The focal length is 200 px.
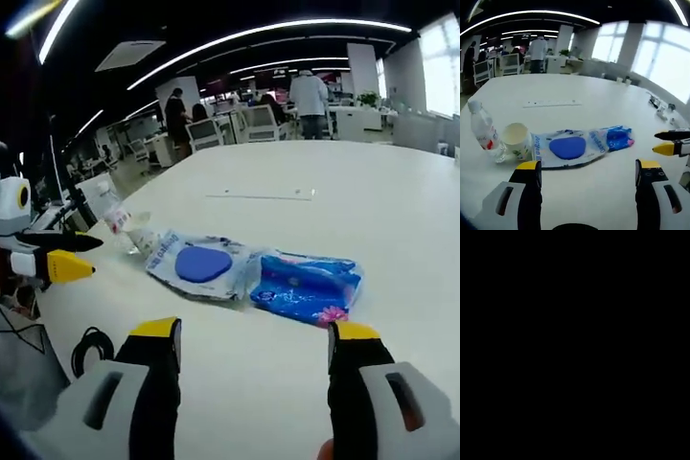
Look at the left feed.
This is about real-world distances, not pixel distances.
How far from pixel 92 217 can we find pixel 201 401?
2.872 ft

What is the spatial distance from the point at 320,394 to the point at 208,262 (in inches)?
10.12

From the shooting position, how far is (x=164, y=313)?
280 millimetres

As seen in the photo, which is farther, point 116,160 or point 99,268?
point 116,160

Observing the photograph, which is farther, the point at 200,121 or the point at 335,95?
the point at 335,95

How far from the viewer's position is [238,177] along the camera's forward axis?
63.8 centimetres

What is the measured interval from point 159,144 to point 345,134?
12.043ft

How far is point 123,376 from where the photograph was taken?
52mm

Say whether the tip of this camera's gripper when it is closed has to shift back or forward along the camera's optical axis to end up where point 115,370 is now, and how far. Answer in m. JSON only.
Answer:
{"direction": "back", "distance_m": 0.071}

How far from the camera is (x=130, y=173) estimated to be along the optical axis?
468.5 cm

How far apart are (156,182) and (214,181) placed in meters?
0.345

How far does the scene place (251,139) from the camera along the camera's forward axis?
8.442 feet

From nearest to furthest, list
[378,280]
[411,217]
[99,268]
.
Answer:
[378,280] < [411,217] < [99,268]

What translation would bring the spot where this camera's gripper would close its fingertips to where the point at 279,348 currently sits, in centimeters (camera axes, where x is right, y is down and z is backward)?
(2.9, 7.9, -7.3)

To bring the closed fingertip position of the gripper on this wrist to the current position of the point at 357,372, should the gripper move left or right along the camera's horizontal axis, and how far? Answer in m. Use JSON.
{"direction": "right", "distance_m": 0.017}

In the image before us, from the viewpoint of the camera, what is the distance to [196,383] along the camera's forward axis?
18.3 centimetres

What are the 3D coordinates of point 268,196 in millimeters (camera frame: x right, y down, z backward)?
(95, -85, -490)

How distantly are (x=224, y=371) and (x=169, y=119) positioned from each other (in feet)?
12.520

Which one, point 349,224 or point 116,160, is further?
point 116,160

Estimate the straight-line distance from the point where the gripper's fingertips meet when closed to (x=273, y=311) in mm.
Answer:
125

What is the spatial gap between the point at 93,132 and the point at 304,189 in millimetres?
6331

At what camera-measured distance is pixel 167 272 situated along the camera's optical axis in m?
0.343

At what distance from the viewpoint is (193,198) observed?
590mm

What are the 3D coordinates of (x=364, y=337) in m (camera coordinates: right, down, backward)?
(0.058, 0.048, -0.066)

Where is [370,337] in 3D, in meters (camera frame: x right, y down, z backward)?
(0.061, 0.049, -0.064)

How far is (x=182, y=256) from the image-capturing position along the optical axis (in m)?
0.362

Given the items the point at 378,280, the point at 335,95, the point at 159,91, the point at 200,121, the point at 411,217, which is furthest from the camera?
the point at 159,91
